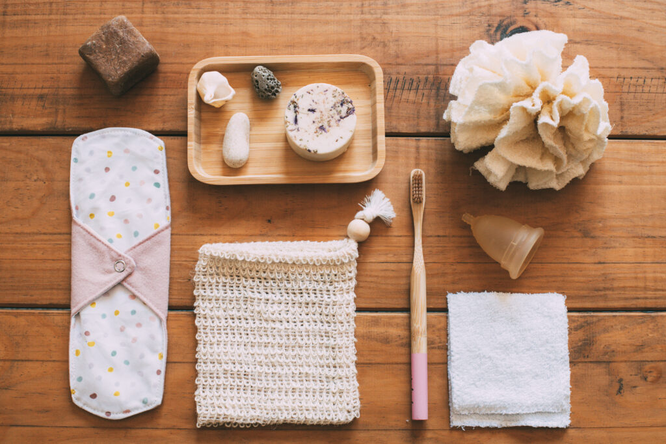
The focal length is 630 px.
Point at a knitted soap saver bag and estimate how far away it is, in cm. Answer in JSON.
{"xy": [279, 330], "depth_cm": 47.9}
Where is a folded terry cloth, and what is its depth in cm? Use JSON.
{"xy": [508, 359], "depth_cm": 48.3}
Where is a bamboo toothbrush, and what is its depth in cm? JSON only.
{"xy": [417, 302], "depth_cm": 47.8}
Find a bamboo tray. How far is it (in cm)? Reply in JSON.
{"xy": [272, 118], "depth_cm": 49.9}
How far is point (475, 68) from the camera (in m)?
0.457
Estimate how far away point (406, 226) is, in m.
0.494
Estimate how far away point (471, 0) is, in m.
0.513
